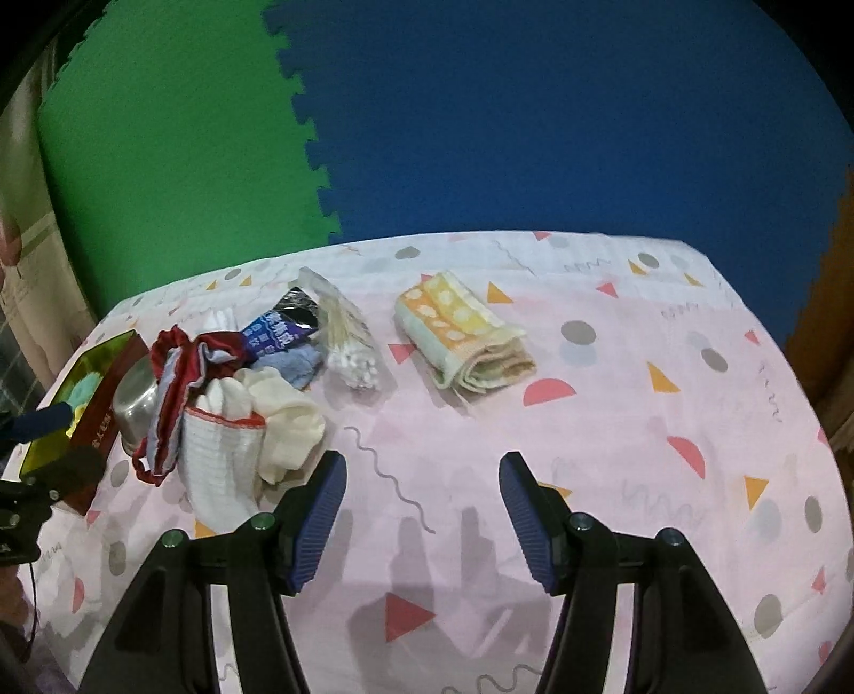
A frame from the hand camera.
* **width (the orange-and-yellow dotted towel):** 59 mm
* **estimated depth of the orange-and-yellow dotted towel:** 195 mm
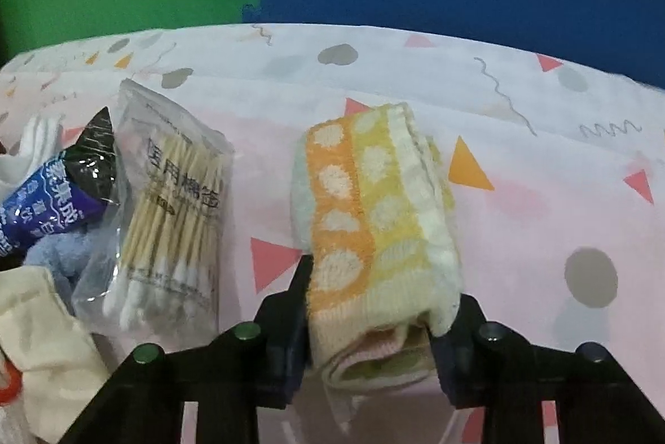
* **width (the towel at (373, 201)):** 45 mm
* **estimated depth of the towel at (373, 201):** 122 mm
